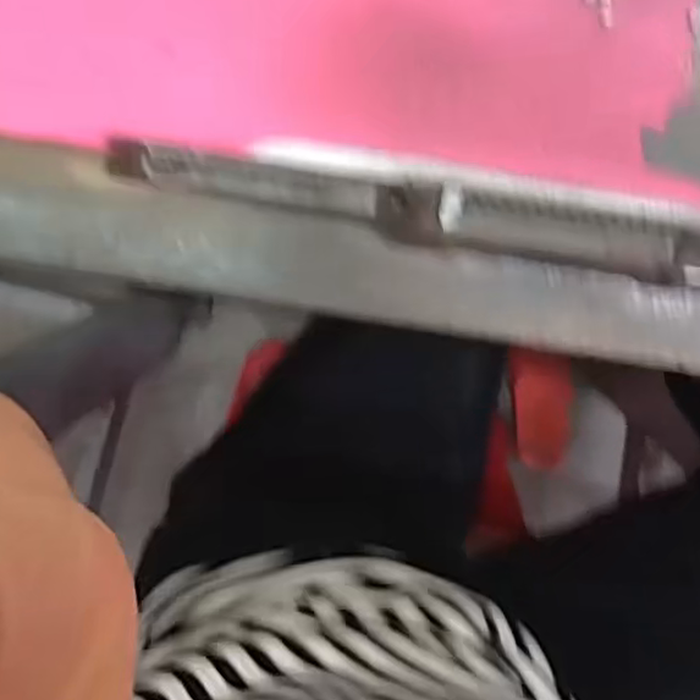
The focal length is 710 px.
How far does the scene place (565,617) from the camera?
587mm

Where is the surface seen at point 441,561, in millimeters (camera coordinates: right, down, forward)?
(71, 154, 593)

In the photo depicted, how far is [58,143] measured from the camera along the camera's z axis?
0.326 meters

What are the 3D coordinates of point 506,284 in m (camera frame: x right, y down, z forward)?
(0.077, -0.035, 0.349)

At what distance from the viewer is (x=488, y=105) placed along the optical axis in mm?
331

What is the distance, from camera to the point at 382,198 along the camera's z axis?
12.65 inches

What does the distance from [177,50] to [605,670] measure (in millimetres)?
519

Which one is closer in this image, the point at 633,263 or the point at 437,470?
the point at 633,263

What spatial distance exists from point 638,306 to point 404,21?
0.598ft

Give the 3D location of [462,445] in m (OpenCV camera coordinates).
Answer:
(0.090, 0.068, 0.593)

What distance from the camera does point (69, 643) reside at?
0.083 metres

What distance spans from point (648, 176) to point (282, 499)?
37.7 cm

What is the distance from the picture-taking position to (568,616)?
58.6 cm

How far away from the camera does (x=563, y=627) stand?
0.586 meters

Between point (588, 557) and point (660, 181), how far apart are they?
0.351 metres

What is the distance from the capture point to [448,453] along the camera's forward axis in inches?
23.37

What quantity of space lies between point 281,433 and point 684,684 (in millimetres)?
334

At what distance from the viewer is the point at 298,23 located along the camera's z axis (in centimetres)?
32.8

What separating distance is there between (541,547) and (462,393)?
135 mm

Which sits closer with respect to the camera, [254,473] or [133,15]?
[133,15]

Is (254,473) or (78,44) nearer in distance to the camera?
(78,44)
